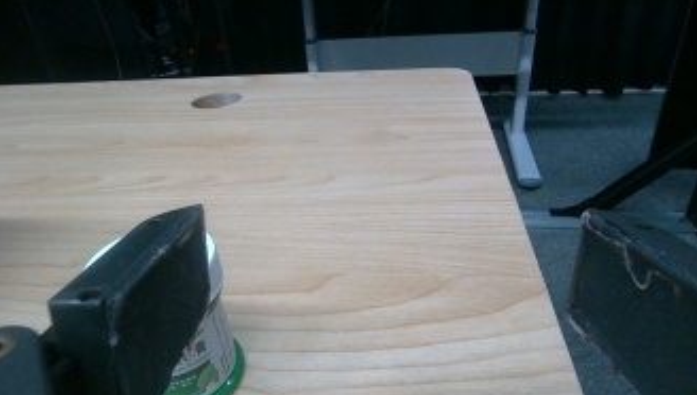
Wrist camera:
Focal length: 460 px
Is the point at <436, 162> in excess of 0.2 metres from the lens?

Yep

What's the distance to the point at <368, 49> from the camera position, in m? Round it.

Around 1.82 metres

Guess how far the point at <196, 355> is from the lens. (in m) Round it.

Around 0.15 metres

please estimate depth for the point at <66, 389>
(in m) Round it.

Around 0.06 metres

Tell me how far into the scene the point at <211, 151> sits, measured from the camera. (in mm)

Around 347 millimetres

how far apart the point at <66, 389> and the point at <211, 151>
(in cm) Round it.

Around 30 centimetres

